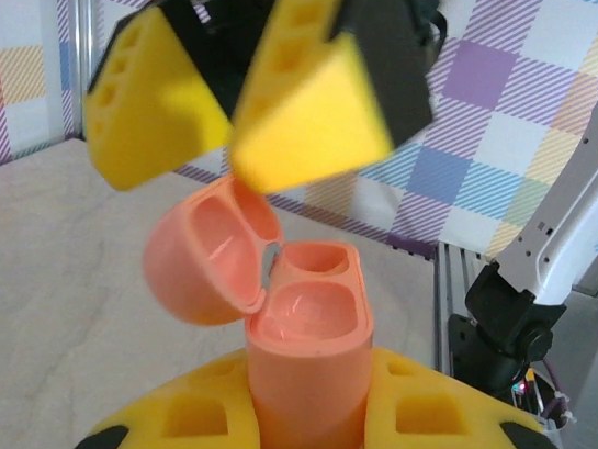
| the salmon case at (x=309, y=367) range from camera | 2.4 inches |
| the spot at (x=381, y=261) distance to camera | 27.4 inches |
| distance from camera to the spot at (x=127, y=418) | 2.6 inches |
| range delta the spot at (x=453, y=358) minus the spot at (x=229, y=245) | 17.7 inches |
